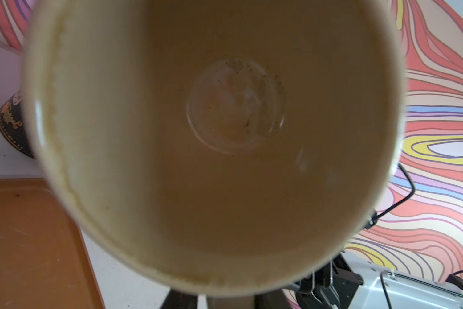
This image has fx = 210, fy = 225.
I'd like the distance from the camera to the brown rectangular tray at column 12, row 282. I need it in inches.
8.2 in

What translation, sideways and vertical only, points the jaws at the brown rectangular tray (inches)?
8.4 in left; 4.7 in down

